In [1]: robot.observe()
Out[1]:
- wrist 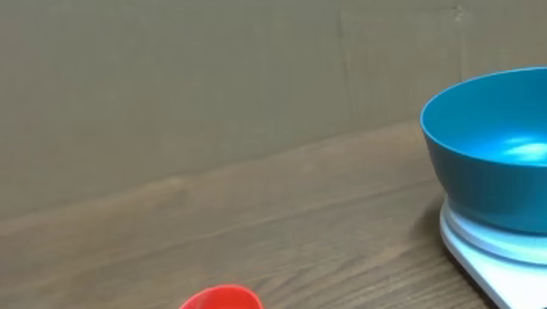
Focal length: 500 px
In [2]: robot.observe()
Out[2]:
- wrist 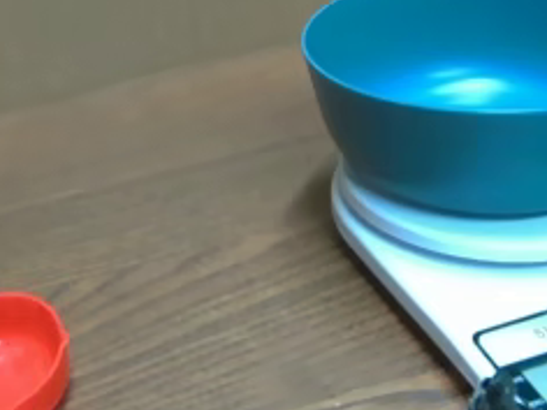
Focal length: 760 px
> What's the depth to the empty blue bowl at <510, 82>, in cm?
43 centimetres
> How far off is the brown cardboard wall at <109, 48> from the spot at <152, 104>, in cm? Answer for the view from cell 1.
8 centimetres
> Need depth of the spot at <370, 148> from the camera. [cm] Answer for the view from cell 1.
57 centimetres
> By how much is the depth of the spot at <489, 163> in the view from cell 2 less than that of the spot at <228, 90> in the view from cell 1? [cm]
28 centimetres
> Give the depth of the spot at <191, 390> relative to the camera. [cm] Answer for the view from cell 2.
33 centimetres
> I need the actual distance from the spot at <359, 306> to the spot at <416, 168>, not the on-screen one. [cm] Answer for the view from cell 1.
21 centimetres
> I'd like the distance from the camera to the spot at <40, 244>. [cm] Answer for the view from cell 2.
42 centimetres
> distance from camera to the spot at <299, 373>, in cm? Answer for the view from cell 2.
33 centimetres
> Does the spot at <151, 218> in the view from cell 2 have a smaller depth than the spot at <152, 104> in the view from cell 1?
Yes
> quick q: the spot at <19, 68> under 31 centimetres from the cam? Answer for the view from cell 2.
No
